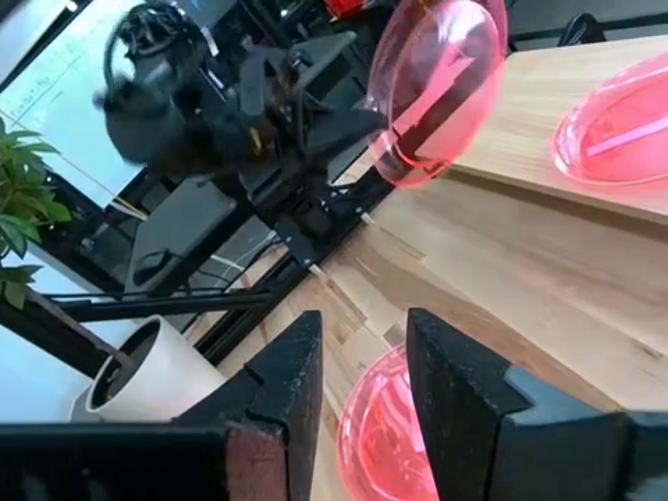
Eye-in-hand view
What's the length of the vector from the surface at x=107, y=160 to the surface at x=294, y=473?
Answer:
384.7 cm
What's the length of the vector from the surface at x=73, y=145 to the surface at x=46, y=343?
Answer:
334.5 cm
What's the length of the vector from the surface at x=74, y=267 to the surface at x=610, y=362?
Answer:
376.8 cm
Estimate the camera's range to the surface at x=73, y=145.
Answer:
334.0 cm
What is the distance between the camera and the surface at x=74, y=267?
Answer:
338.9 cm
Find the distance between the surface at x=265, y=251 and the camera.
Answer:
84.3 cm
